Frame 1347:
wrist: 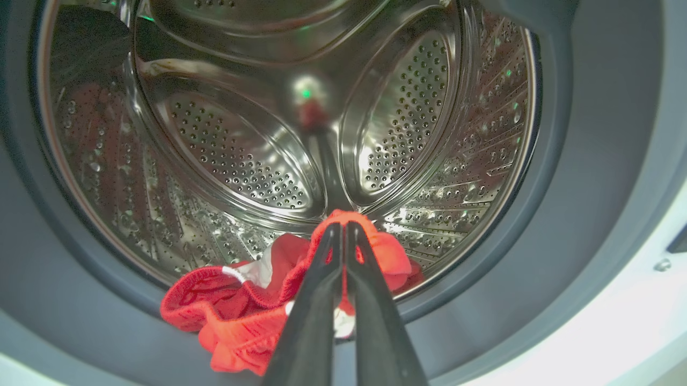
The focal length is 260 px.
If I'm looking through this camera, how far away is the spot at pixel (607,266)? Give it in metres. Around 0.120 m.
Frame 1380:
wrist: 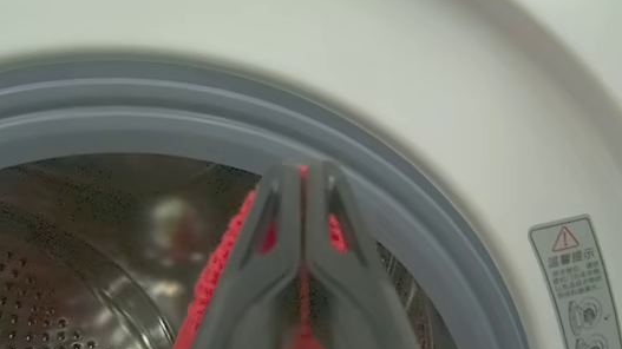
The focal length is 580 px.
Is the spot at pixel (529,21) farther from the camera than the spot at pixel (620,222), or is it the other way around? The spot at pixel (620,222).
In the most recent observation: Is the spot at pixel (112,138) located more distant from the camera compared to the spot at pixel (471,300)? No.
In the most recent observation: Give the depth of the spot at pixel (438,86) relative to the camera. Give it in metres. Around 0.187 m.
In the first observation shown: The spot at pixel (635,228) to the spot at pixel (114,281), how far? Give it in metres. Around 0.308 m.
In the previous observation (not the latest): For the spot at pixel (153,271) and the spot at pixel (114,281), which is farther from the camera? The spot at pixel (153,271).
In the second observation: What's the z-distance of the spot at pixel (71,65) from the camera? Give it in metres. Around 0.170 m.
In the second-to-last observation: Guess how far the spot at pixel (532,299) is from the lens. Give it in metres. Around 0.149 m.
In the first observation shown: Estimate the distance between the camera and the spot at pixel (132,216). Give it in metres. Around 0.231 m.
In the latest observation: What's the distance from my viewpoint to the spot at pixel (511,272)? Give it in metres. Around 0.213 m.
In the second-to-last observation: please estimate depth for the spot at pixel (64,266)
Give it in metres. Around 0.148 m.
